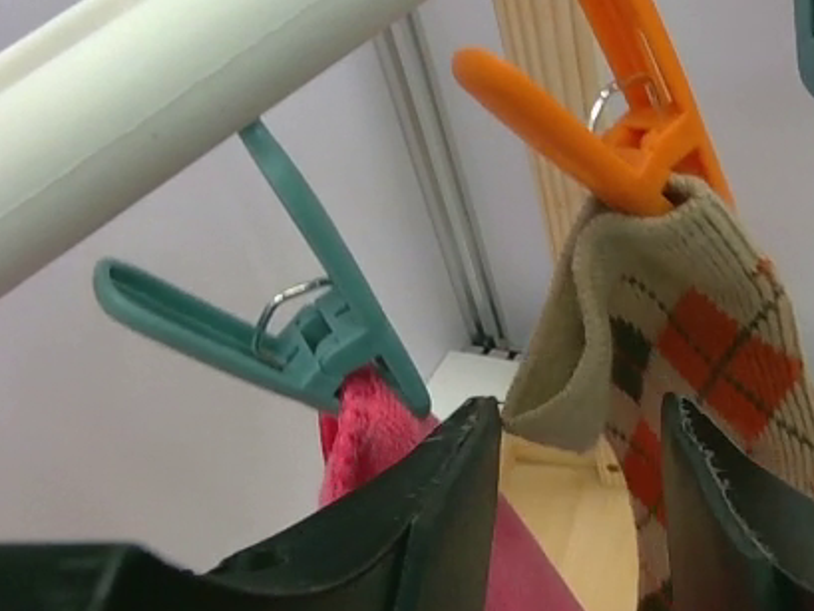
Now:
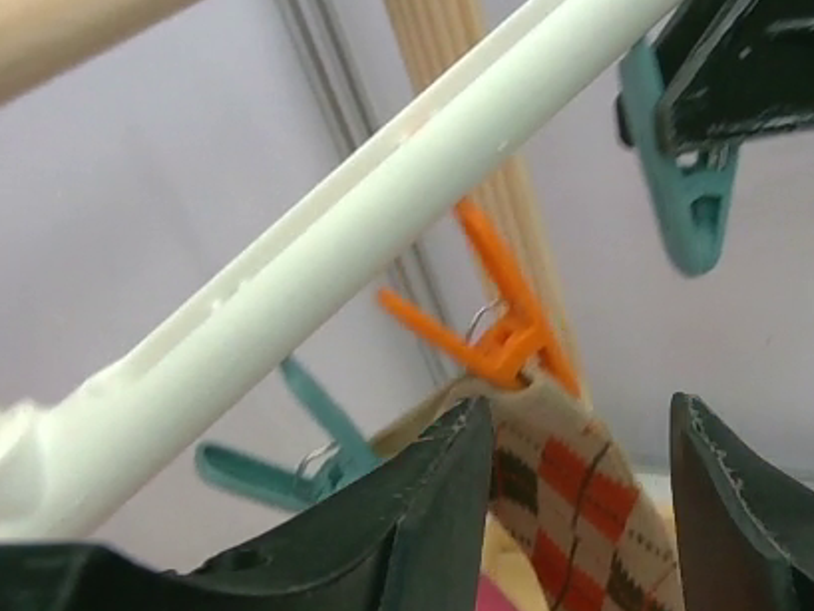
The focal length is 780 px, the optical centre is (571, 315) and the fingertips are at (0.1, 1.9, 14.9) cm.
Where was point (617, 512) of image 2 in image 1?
[766, 395]
